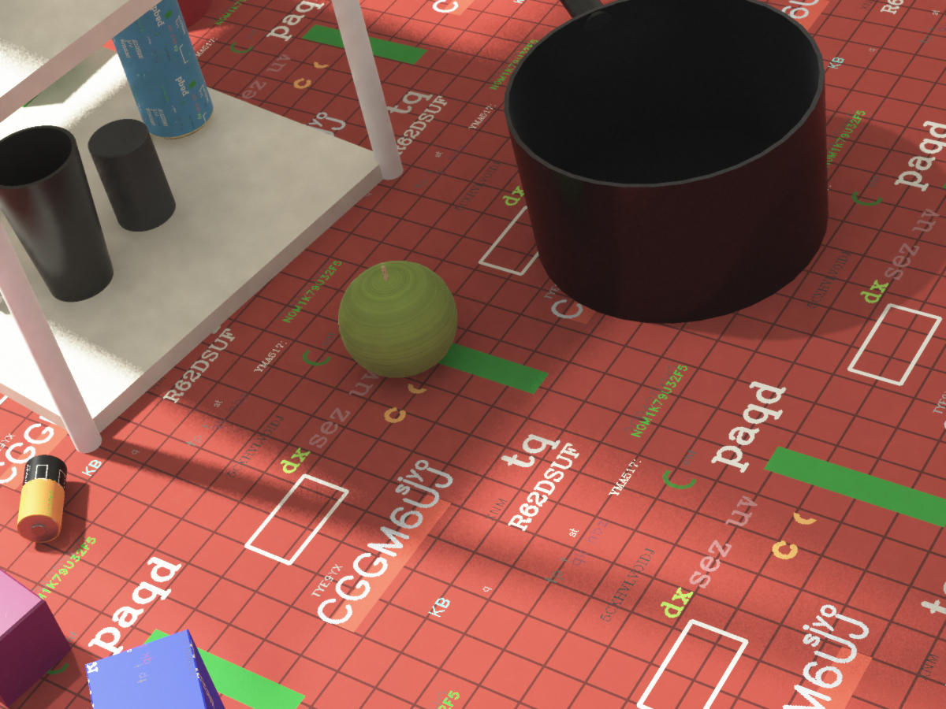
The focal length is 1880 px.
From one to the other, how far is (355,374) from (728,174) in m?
0.273

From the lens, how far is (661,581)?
1040mm

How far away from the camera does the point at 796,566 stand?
40.58 inches

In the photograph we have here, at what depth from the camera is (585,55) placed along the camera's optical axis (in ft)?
4.121

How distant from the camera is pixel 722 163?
1278mm

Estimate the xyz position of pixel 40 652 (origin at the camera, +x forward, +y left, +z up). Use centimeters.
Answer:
(106.0, 24.4, -16.8)

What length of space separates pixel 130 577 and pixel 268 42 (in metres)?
0.536

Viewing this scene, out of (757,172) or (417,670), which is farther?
(757,172)

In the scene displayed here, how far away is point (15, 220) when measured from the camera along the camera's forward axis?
4.020 feet

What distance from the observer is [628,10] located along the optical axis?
49.05 inches

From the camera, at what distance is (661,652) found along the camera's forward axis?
100.6 centimetres

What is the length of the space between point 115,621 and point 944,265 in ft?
1.813

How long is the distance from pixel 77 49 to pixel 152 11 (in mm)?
246

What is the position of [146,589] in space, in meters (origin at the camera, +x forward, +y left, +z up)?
(1.103, 0.192, -0.138)

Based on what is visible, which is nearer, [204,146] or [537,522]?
[537,522]

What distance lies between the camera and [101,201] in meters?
1.356

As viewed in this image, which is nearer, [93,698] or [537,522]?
[93,698]
